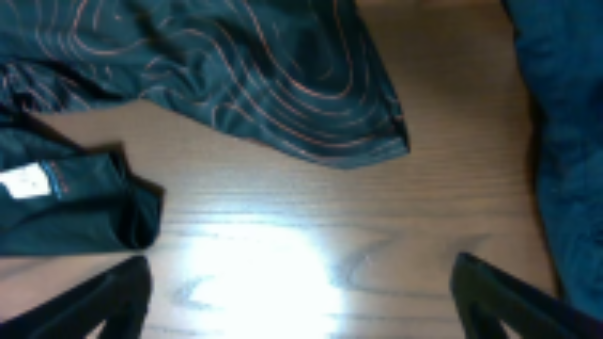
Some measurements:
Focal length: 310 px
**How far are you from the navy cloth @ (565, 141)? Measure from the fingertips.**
0.219 m

